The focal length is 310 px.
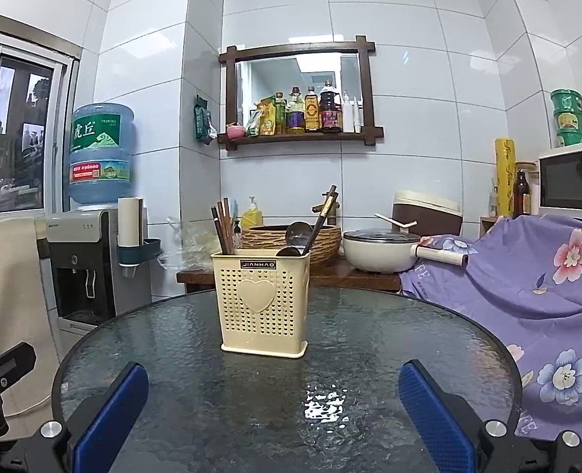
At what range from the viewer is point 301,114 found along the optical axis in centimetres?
135.5

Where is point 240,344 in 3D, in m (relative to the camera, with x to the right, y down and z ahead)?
(-0.079, 0.167, 0.466)

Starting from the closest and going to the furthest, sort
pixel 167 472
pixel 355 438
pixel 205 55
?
pixel 167 472 < pixel 355 438 < pixel 205 55

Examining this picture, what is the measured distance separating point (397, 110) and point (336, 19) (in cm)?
59.6

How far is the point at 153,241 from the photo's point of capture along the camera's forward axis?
42.08 inches

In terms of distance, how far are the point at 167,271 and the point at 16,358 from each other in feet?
3.650

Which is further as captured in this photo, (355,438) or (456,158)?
(456,158)

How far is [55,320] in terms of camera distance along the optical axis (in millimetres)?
966

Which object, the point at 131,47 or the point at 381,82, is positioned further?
the point at 381,82

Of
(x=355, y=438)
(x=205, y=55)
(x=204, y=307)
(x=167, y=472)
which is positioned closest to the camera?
(x=167, y=472)

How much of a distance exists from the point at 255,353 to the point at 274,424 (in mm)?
174

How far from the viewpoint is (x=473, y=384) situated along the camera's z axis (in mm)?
337

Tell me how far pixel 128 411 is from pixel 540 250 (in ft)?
3.648

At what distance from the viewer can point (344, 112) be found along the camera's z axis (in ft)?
4.342

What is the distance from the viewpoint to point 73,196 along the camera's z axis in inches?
38.48

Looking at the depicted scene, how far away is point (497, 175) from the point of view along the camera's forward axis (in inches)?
45.95

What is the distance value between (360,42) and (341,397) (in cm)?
153.3

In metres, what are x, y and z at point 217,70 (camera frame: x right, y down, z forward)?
(-0.360, -0.870, 1.437)

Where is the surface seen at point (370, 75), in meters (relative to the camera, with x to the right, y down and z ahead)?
(0.385, -0.777, 1.330)

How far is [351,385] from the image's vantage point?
14.52 inches

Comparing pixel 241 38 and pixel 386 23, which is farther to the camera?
pixel 241 38

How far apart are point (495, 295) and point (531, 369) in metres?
0.263

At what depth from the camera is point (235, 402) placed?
0.335 m
